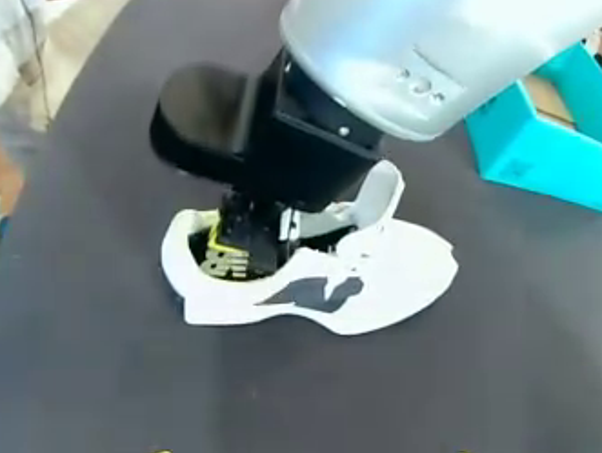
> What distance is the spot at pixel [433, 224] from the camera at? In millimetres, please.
458
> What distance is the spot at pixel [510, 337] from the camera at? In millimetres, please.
393
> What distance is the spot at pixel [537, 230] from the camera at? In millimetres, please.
480
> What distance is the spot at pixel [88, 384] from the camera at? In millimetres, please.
324
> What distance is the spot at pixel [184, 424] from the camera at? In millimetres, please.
316
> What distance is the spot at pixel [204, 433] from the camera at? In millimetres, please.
314
